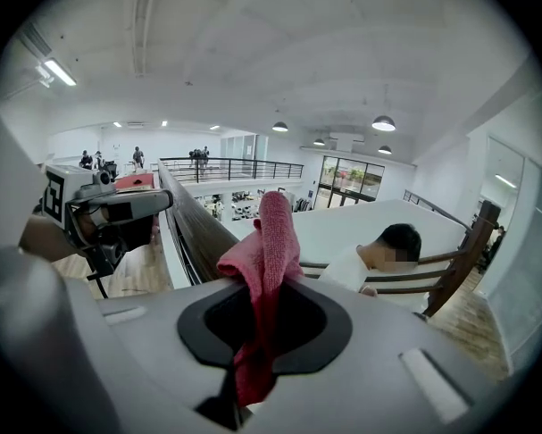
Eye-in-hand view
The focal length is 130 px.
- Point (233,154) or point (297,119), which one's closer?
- point (297,119)
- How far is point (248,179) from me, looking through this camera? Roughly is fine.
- 19 ft
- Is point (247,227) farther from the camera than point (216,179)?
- no
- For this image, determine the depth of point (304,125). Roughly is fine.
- 17 ft
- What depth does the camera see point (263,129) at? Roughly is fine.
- 16 ft
